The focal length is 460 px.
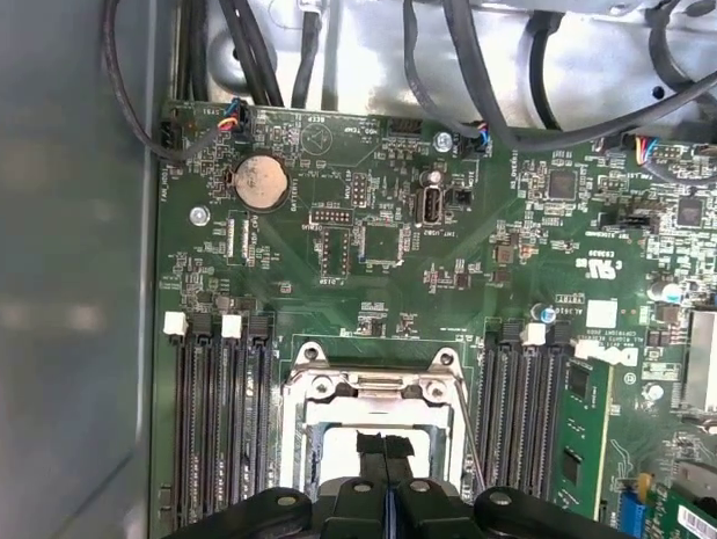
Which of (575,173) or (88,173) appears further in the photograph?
(575,173)

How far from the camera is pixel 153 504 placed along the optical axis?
0.186 m

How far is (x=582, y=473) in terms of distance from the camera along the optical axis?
0.572 feet

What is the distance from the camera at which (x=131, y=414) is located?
0.169 meters

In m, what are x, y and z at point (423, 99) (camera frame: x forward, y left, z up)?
(0.140, -0.020, 0.052)

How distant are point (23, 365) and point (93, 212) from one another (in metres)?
0.049

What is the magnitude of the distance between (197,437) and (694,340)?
8.48 inches

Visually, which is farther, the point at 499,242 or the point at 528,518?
the point at 499,242

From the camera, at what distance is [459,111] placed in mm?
201

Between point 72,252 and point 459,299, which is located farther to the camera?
point 459,299

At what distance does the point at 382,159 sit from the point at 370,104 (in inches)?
1.18

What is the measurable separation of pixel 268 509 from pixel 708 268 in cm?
20.8

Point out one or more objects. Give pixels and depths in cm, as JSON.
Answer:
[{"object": "green motherboard", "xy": [370, 261], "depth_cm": 18.9}]

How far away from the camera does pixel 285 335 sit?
0.187 meters

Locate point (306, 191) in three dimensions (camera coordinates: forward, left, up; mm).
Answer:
(185, 21, 31)

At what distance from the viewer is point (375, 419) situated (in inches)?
7.25

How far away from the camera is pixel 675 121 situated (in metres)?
0.209

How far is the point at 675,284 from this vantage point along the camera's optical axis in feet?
0.622
